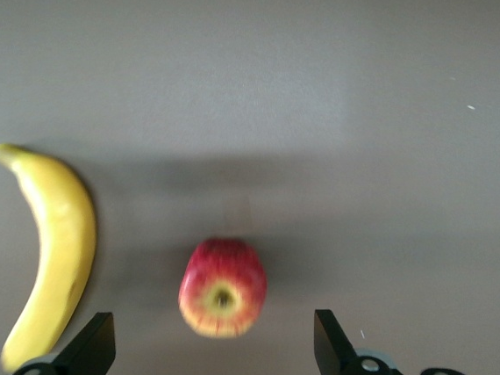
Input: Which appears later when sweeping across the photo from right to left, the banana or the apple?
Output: the banana
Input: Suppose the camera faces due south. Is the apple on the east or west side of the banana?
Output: west
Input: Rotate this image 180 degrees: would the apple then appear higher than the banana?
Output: yes
